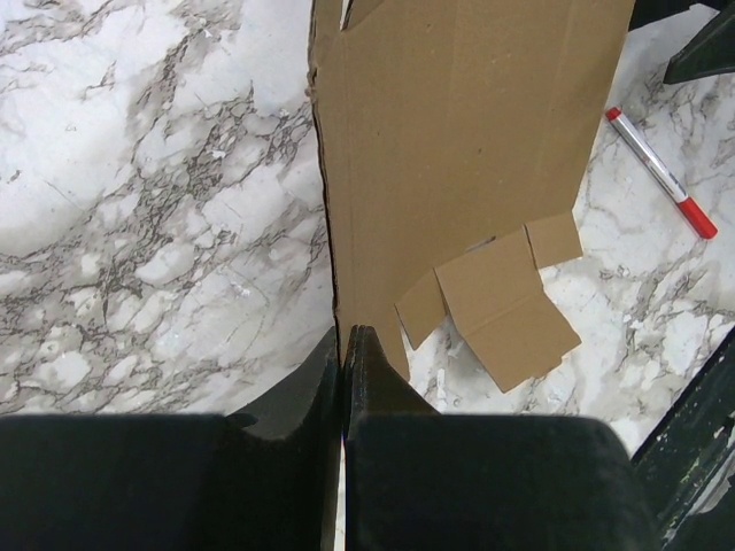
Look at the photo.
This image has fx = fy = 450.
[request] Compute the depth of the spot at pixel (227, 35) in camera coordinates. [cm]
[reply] 31.7 cm
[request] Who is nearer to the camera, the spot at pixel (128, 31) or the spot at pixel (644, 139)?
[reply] the spot at pixel (128, 31)
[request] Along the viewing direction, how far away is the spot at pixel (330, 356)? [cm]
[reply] 11.3 cm
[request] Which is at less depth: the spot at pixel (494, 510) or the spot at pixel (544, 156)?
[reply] the spot at pixel (494, 510)
